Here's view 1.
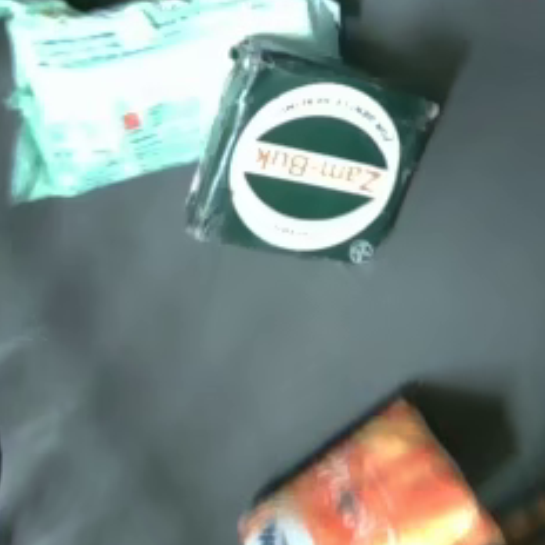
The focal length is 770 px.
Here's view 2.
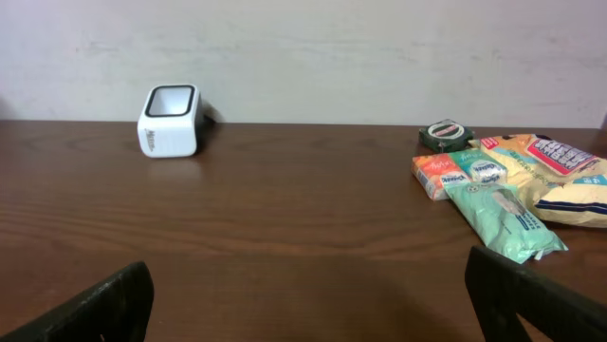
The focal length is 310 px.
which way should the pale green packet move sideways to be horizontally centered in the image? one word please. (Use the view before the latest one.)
Right
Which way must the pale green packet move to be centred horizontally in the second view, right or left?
Left
